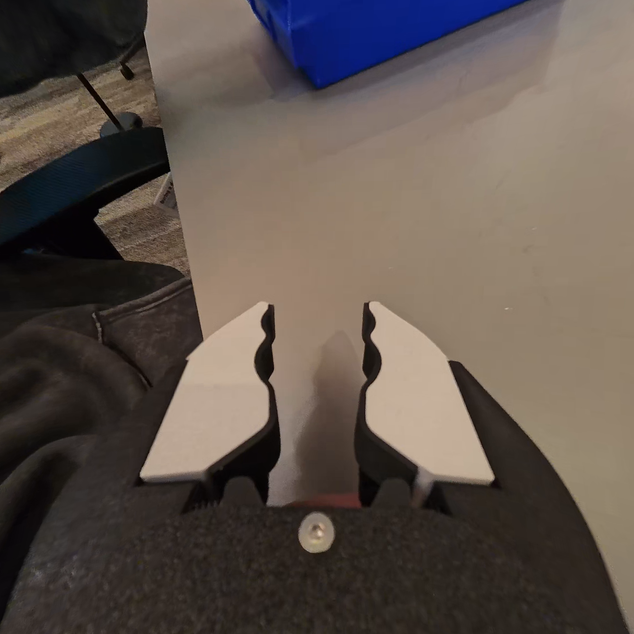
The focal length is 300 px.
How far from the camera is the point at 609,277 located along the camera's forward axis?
0.167 metres

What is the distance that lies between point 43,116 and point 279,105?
2565 mm

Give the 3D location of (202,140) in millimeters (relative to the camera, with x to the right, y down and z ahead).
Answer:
(-112, -170, 295)

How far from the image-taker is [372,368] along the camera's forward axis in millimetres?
97

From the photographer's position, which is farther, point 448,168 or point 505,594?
point 448,168

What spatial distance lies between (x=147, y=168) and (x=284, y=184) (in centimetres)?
16.8

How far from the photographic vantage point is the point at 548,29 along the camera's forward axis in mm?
272

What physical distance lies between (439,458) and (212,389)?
5.9 centimetres

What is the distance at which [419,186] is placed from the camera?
0.728ft

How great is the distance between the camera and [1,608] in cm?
15.0

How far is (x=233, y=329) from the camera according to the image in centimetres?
10.6

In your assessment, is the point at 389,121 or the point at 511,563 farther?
the point at 389,121

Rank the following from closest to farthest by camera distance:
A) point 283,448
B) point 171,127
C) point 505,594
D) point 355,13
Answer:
point 505,594 → point 283,448 → point 355,13 → point 171,127

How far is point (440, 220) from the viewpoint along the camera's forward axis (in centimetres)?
20.5

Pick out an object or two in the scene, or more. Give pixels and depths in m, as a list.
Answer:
- grey table [464, 203]: 0.208 m

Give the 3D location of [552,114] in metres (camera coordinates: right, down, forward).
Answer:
(0.177, -0.152, 0.228)

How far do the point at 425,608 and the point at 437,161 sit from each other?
0.846 ft

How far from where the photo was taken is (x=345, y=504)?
14.2 centimetres
